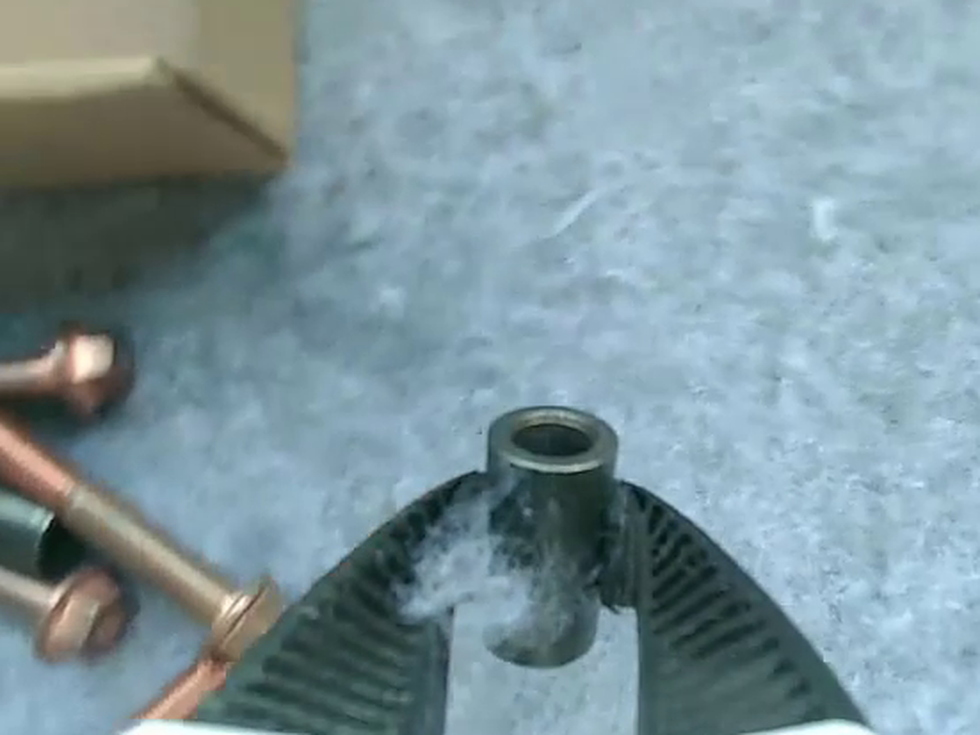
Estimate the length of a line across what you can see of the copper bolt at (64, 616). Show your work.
Actual span ≈ 1.6 cm
Endpoints: (64, 581), (64, 659)
Span in the image = 659 - 581 = 78 px
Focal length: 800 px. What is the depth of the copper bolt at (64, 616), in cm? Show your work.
Depth = focal length · actual span / span in the image = 800 · 1.6 / 78 = 16.4 cm
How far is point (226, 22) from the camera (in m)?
0.140
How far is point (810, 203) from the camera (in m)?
0.173
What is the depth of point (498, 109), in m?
0.175
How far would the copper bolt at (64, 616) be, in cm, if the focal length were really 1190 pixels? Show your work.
Depth = focal length · actual span / span in the image = 1190 · 1.6 / 78 = 24.4 cm
